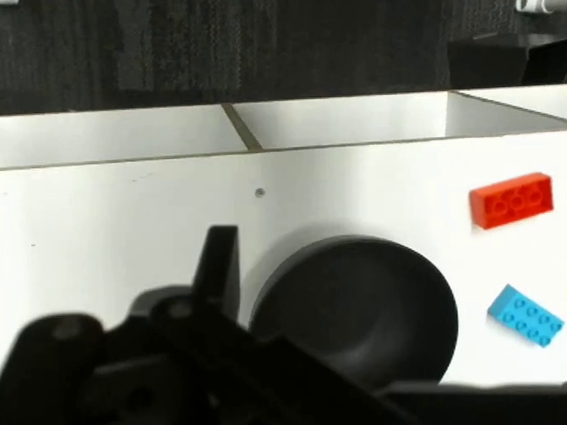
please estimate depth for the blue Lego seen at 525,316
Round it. 56 centimeters
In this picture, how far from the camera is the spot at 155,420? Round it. 12 centimeters
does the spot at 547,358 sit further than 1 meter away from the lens no
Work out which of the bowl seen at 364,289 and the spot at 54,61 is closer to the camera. the bowl seen at 364,289
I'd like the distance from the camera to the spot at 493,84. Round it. 120 centimeters
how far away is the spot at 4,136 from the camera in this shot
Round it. 77 centimeters
